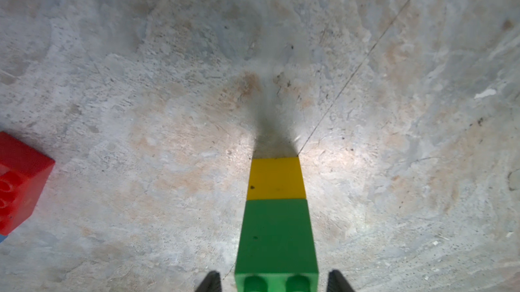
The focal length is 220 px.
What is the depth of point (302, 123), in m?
0.137
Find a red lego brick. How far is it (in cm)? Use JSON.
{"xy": [16, 164], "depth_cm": 13.3}
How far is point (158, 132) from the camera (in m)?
0.140
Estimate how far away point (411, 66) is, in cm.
12.1
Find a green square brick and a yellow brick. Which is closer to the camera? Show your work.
Green square brick: at (276, 274), depth ≈ 8.1 cm
Yellow brick: at (276, 178), depth ≈ 12.8 cm
Compare the depths: 8.1 < 12.8
Closer to the camera: green square brick
